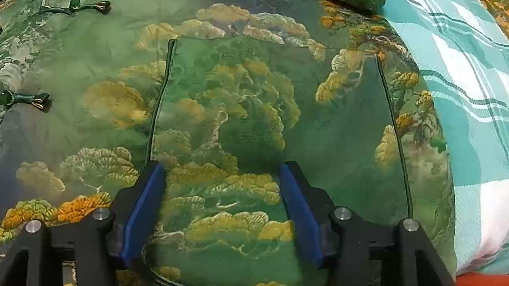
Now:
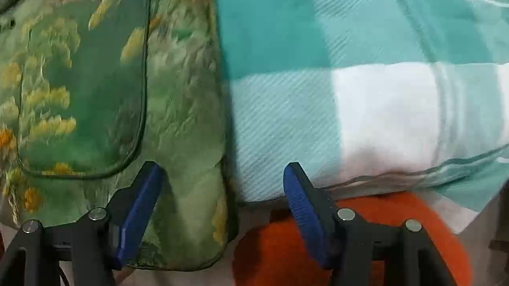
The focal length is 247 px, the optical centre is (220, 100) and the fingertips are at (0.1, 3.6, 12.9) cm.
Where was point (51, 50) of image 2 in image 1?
[243, 107]
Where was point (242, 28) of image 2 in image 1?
[451, 143]
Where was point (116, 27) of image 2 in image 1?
[360, 113]
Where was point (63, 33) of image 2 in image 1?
[268, 89]
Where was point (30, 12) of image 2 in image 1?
[160, 12]
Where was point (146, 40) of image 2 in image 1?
[399, 140]
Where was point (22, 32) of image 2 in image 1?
[142, 35]
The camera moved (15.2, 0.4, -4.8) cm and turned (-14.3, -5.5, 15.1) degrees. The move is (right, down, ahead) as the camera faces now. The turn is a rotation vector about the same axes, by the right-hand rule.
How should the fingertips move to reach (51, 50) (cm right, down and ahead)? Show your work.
Match in image 1: (243, 107)
Lens distortion: too large to triangulate
Depth ~ 16.0 cm
Right of the camera ~ -13.4 cm
Down from the camera ~ -4.0 cm
From the fingertips = (right, down, depth) - fingertips = (-13.4, -4.0, 16.0) - (0.1, 3.6, 12.9) = (-13.5, -7.6, 3.1) cm
Would closing now pinch that exact spot? no
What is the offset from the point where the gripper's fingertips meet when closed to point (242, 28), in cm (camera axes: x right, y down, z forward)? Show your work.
Match in image 1: (451, 143)
Lens distortion: too large to triangulate
Depth ~ 14.8 cm
Right of the camera ~ 1.4 cm
Down from the camera ~ -4.5 cm
From the fingertips = (right, down, depth) - fingertips = (1.4, -4.5, 14.8) - (0.1, 3.6, 12.9) = (1.3, -8.1, 1.9) cm
Would closing now pinch that exact spot? no
